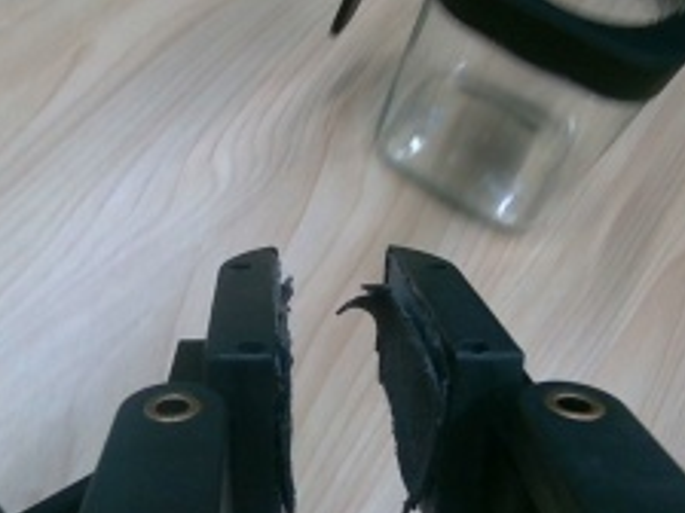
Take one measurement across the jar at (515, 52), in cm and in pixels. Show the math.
Actual size ≈ 7.0 cm
Endpoints: (419, 14), (640, 103)
Size in the image = √((640 − 419)² + (103 − 14)²) = 238 px
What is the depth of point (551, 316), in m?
0.231
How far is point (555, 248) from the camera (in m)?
0.245
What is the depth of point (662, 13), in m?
0.190
